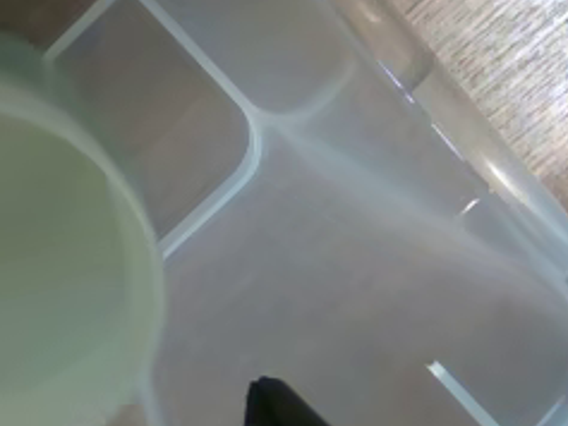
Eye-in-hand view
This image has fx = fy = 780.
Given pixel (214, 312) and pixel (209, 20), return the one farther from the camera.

Pixel (214, 312)

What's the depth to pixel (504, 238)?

12.1 in

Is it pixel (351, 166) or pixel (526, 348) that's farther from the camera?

Pixel (526, 348)

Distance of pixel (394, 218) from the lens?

11.4 in

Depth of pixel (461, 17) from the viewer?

10.6 in

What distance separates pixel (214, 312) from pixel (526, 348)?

4.9 in

